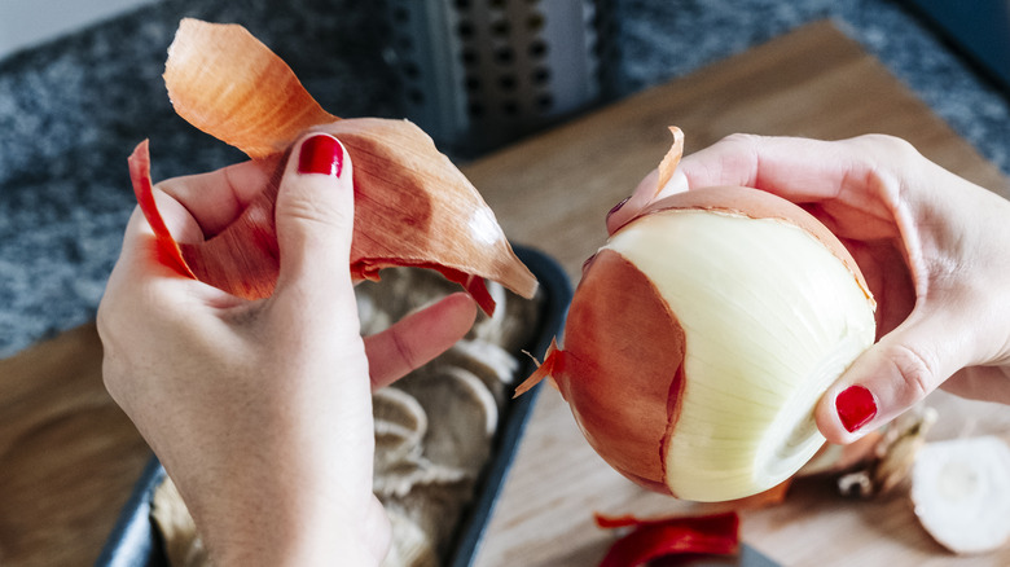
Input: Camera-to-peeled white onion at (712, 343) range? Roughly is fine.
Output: approx. 381 millimetres
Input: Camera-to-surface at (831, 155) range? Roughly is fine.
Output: approx. 482 millimetres
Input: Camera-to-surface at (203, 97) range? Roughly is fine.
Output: approx. 432 millimetres
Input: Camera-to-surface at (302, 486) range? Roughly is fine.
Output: approx. 385 millimetres
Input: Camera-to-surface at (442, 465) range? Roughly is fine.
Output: approx. 564 millimetres
